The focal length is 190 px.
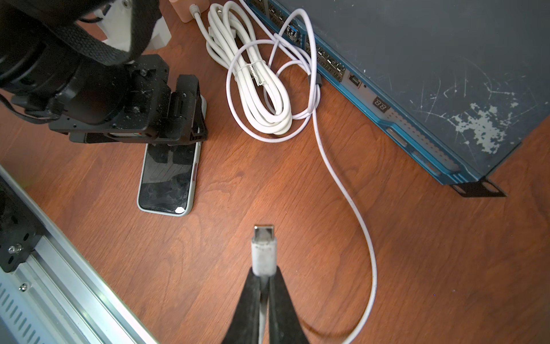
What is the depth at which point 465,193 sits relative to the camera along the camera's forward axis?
0.627 ft

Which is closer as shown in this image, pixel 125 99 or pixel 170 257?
pixel 125 99

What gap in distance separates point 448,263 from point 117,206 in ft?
1.29

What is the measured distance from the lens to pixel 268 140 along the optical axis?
22.2 centimetres

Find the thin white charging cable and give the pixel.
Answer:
(342, 191)

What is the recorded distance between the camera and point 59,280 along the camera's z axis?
25.8cm

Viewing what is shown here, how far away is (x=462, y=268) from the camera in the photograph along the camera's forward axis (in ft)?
0.62

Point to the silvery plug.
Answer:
(263, 235)

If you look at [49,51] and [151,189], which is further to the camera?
[151,189]

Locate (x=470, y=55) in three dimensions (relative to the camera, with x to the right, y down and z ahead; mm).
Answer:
(183, -97, 174)

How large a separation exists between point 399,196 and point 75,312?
41.7 centimetres

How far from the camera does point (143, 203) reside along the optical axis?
25.0cm

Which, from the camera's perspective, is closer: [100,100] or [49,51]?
[49,51]

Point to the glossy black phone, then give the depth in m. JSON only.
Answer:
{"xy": [167, 185], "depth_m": 0.246}

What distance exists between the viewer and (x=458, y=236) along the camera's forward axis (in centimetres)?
19.2

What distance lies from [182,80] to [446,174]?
0.887ft

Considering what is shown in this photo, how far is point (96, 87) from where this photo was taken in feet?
0.46

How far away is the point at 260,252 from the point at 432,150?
0.644ft

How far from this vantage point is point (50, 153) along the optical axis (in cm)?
29.4

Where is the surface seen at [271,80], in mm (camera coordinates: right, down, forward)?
(4, -96, 221)
